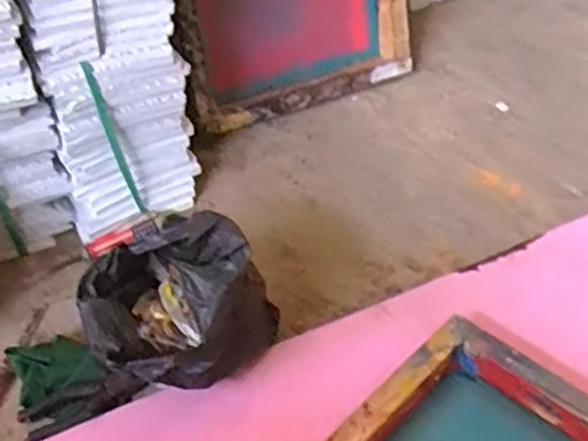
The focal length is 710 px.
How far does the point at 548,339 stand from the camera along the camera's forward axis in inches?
30.24

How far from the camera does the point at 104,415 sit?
703mm

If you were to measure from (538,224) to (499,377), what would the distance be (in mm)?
268

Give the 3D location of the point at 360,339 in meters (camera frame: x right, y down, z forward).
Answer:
(0.070, 0.125, 0.755)

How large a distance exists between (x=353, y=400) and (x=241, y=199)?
0.335 metres

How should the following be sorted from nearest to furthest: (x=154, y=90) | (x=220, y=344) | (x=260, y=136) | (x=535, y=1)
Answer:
(x=220, y=344) < (x=154, y=90) < (x=260, y=136) < (x=535, y=1)

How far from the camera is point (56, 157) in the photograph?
0.817 m

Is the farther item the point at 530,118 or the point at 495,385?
the point at 530,118

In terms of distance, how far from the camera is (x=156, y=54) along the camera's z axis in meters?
0.793

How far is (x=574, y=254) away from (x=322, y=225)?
301 mm

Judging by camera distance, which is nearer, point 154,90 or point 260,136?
point 154,90

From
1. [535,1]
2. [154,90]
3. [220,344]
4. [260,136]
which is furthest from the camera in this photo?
[535,1]

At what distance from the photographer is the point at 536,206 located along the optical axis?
0.931 m

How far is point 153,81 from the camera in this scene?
2.674 ft

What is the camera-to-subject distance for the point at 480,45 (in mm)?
1164

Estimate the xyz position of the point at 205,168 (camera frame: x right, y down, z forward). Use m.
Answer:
(-0.121, -0.072, 0.971)

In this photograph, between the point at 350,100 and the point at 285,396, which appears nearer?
the point at 285,396

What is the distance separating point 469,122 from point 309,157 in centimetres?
24.4

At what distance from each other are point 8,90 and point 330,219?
1.372 feet

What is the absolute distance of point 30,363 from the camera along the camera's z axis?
2.427 feet

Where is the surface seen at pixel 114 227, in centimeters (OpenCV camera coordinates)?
(-22.5, 0.9, 88.2)

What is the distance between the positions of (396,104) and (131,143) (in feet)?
1.376

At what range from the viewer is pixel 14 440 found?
714 millimetres
